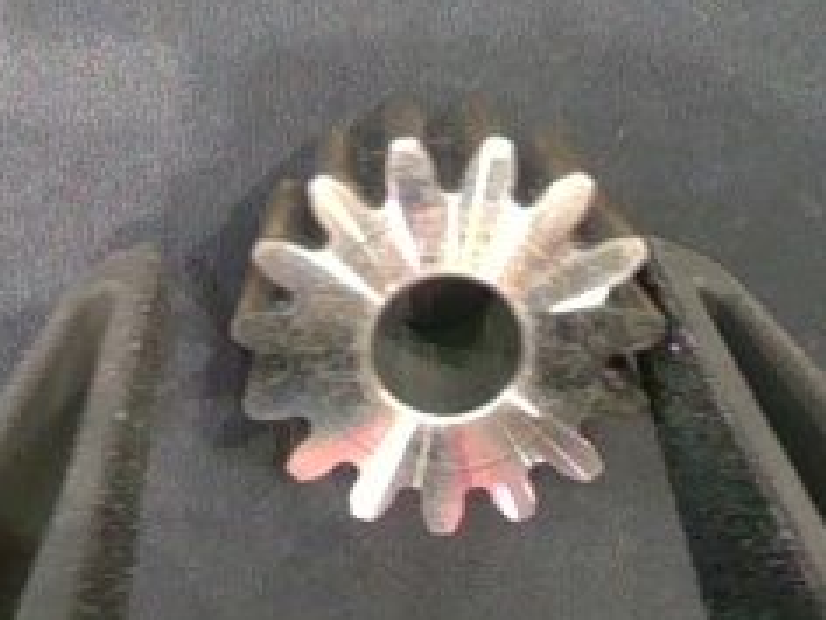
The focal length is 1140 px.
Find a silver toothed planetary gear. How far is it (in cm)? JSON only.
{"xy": [502, 345], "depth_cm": 11.2}
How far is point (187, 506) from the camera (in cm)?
14.8
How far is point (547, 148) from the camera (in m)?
0.125
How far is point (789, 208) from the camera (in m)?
0.129
